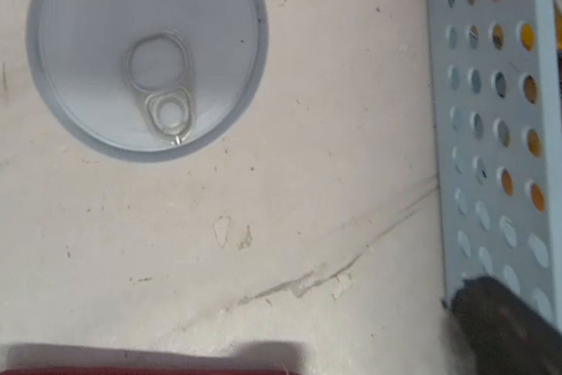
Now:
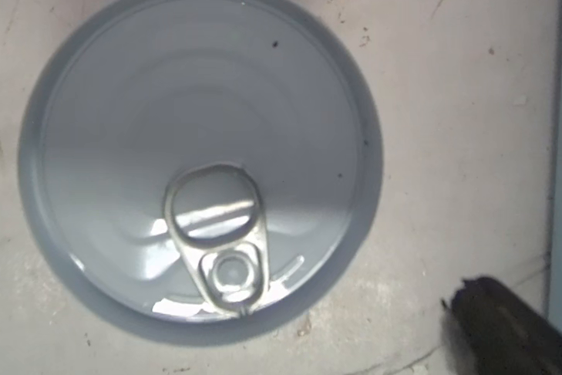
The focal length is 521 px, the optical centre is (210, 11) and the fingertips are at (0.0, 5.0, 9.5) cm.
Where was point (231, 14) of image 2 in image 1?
out of view
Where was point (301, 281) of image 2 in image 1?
[218, 120]
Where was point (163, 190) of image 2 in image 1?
[122, 52]
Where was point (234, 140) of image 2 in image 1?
[169, 17]
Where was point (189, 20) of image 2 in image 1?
out of view
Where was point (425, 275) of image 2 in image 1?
[341, 192]
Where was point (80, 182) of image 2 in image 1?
[67, 47]
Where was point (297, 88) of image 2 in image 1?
out of view
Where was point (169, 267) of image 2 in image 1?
[128, 110]
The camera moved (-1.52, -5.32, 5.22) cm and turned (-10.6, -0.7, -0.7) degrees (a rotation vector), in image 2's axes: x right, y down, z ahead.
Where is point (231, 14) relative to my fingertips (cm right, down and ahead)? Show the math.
Same point in image 1: out of view, so can't triangulate
Estimated depth ≈ 10.4 cm
Right of the camera = (x − centre x) × depth ÷ focal length = (231 − 210) × 10.4 ÷ 521 = 0.4 cm
Down from the camera = (y − centre y) × depth ÷ focal length = (14 − 11) × 10.4 ÷ 521 = 0.1 cm
Offset = (right, down, depth) − fingertips = (0.4, 0.1, 10.4) − (0.0, 5.0, 9.5) = (0.4, -4.9, 0.9) cm
Would the fingertips close on that exact spot? no
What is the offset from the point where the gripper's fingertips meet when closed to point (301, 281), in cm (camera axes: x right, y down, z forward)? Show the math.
Same point in image 1: (218, 120)
Lens distortion: small
With the camera's turn undone = (218, 120) rotated by (10.6, 0.7, 0.7) degrees = (223, 22)
Parallax in y = 22 − 281 = -259 px
Pixels from centre = 22 − 11 = 11 px
Depth = (focal length × move down − pixels from centre × move ahead) ÷ parallax = (521 × (-5.32) − 11 × 5.22) ÷ (-259) = (-2771.72 − 57.42) ÷ (-259) = -2829.14 ÷ (-259) = 10.9 cm
Right of the camera ≈ 1.9 cm
Down from the camera ≈ 5.3 cm
Offset = (right, down, depth) − fingertips = (1.9, 5.3, 10.9) − (0.0, 5.0, 9.5) = (1.9, 0.3, 1.4) cm
Would the fingertips close on that exact spot? maybe
